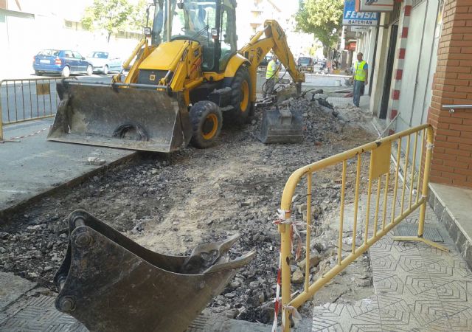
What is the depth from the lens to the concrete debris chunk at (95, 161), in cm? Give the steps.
Edges: (87, 160), (106, 161)
Actual span across the line of sight ≈ 30.8 cm
Span in pixels = sqrt((106 - 87)^2 + (161 - 160)^2) = 19 px
Focal length ≈ 430 px
Distance from the camera = focal length * actual span / span in pixels = 430 * 30.8 / 19 = 697.1 cm
